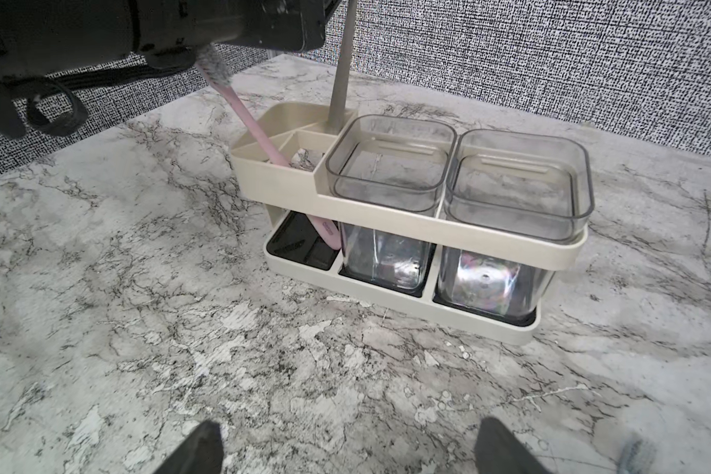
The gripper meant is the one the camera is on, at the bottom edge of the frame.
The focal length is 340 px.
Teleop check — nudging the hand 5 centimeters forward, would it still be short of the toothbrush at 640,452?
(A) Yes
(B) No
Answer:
A
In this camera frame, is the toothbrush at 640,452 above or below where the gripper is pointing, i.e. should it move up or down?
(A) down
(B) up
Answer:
A
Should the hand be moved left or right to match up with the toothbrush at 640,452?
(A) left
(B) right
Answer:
B
